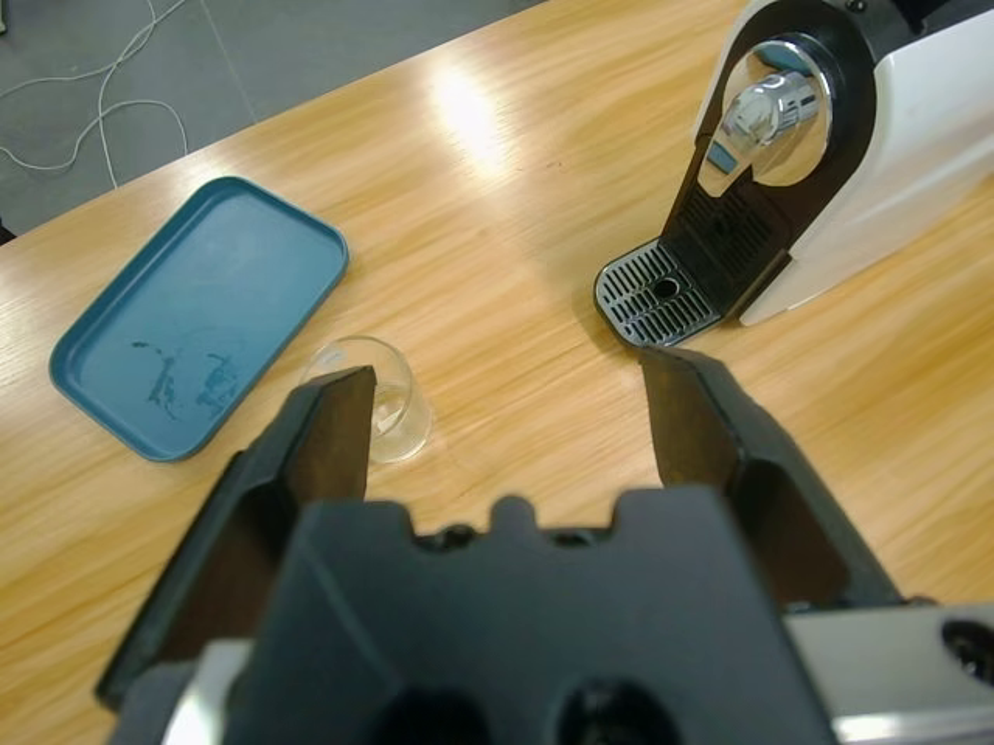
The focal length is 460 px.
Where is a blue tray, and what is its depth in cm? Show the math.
Position in the image: (174, 342)
Opposite edges: (104, 425), (286, 203)
Size in the image = √((286 − 104)² + (425 − 203)²) = 287 px
Physical size ≈ 24.1 cm
Depth = focal length × physical size ÷ size in the image = 460 × 24.1 ÷ 287 = 38.6 cm
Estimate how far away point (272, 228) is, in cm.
41.8
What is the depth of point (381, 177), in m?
0.43
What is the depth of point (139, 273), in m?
0.41
